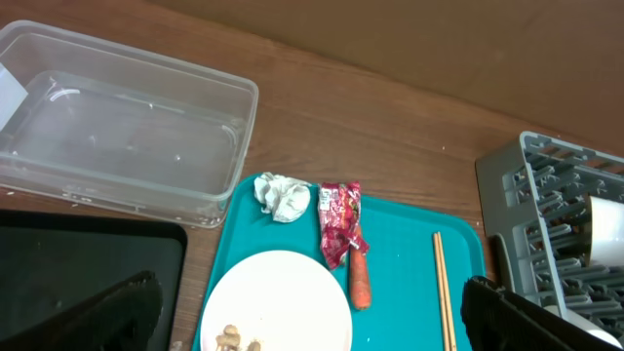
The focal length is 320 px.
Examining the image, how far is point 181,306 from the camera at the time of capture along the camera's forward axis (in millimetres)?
389

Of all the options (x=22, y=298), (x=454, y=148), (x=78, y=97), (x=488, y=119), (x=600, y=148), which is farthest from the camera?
(x=600, y=148)

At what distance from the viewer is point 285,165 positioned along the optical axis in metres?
0.516

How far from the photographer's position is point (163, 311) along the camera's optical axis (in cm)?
37.9

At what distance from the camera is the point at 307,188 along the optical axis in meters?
0.461

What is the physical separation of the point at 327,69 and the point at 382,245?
0.362 m

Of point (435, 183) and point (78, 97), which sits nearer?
point (78, 97)

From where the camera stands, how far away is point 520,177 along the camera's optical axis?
520mm

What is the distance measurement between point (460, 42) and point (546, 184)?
32.2 cm

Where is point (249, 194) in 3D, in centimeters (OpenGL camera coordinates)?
(-9.5, -2.7, -47.1)

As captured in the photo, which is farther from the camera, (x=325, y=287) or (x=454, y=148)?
(x=454, y=148)

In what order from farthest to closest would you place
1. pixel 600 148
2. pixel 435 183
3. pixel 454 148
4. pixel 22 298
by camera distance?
pixel 600 148
pixel 454 148
pixel 435 183
pixel 22 298

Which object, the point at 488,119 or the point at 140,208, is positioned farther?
the point at 488,119

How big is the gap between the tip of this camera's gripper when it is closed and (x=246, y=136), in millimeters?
328

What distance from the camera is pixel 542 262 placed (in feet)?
1.482

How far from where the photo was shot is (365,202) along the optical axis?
1.680 ft

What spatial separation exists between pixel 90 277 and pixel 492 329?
44.1 centimetres

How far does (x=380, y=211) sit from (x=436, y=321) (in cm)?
18.0

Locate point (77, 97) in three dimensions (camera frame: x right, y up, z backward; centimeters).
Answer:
(-35.4, 12.0, -47.2)

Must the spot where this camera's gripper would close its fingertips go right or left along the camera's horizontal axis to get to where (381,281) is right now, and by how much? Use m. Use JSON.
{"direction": "right", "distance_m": 0.103}

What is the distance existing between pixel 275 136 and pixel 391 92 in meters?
0.278

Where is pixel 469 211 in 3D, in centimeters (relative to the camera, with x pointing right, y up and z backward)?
(28.3, -6.3, -57.0)

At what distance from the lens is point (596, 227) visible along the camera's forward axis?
0.477 metres

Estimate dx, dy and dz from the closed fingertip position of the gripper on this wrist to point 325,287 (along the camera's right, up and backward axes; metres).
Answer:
(0.018, -0.115, -0.330)

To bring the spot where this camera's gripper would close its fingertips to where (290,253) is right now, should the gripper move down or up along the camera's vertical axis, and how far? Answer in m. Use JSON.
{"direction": "down", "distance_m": 0.071}

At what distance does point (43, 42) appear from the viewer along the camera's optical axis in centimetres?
41.3

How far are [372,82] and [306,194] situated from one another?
326mm
